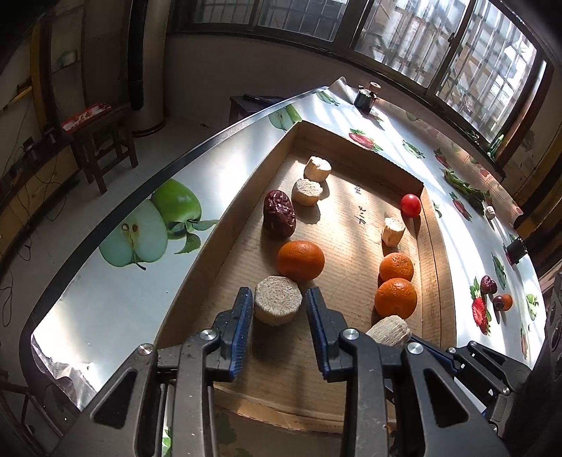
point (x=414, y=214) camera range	0.24m
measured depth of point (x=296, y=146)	0.27m
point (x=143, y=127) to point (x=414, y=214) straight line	1.91m
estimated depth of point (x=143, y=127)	1.35m
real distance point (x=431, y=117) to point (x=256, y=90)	1.16m
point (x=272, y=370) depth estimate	0.12m
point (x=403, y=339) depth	0.12m
